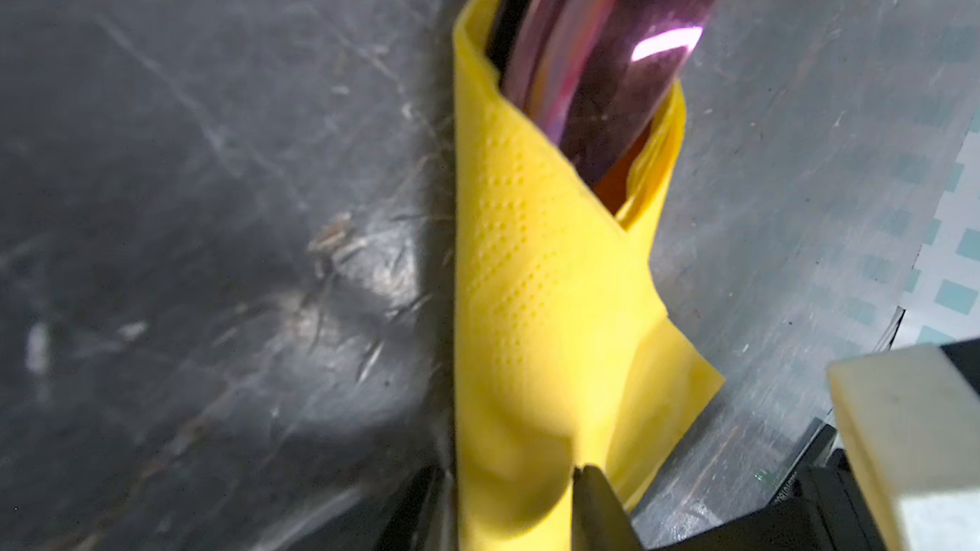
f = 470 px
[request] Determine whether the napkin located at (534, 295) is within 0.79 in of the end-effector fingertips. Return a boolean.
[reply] False
